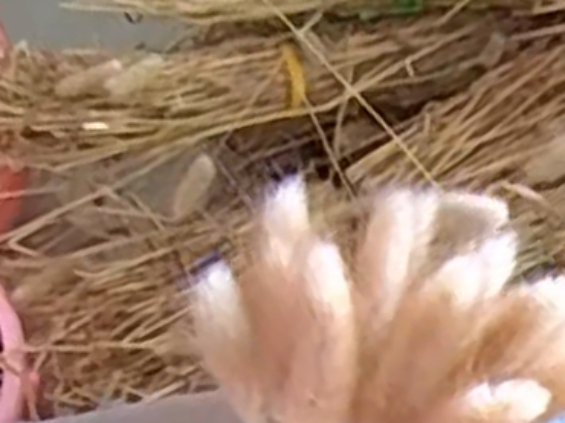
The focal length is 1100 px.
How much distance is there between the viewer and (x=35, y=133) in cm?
74.5

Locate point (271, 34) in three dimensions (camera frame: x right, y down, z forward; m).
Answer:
(-0.008, -0.122, 0.764)

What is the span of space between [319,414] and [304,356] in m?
0.020

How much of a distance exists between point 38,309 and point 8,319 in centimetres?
3.1

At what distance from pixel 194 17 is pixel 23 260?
0.214m

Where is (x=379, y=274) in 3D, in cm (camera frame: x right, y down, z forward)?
(2.4, 1.6, 27.5)

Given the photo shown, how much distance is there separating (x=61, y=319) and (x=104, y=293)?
3.5cm

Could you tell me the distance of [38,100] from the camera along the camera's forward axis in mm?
740

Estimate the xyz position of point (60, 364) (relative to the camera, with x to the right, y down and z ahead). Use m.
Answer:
(-0.152, 0.104, 0.739)

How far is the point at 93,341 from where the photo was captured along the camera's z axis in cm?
74.2

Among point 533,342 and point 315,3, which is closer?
point 533,342

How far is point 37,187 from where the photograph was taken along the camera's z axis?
816mm

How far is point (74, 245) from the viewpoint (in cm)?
80.8

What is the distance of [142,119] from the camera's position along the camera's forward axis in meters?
0.753

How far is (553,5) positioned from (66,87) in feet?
1.065

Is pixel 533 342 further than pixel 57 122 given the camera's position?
No

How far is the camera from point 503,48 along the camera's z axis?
777mm

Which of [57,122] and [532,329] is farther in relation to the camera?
[57,122]

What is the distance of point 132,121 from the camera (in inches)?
29.64

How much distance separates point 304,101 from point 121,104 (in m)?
0.125

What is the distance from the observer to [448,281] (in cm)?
25.1
